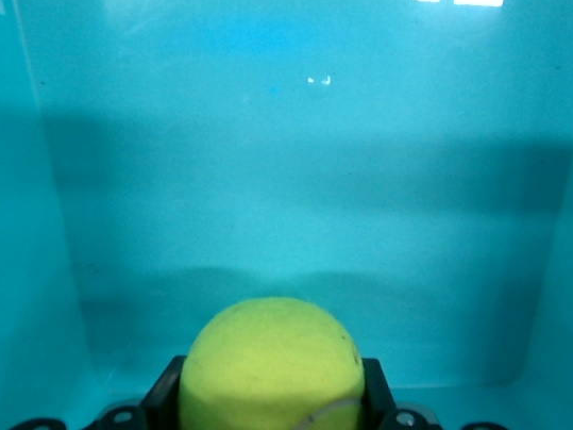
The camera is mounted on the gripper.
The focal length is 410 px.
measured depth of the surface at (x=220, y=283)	7.5 in.
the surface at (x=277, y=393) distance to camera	4.6 in.
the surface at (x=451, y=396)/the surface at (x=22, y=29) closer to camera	The surface at (x=22, y=29).
